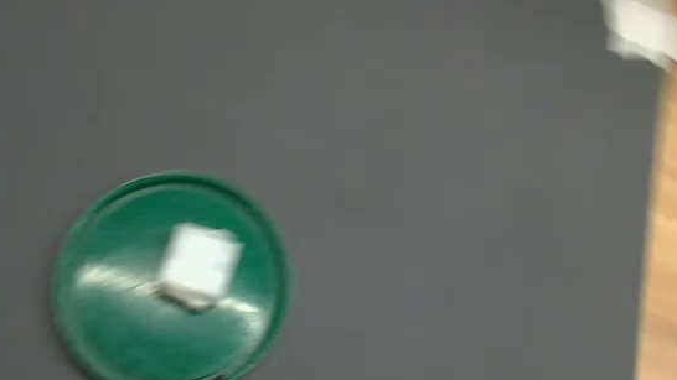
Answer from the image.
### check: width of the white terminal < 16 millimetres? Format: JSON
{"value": false}

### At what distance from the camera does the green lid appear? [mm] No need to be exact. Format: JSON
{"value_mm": 274}

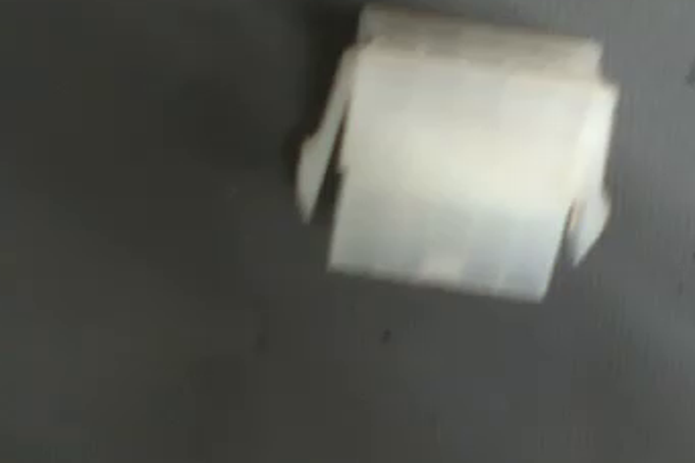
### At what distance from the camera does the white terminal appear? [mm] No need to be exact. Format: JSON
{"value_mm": 118}

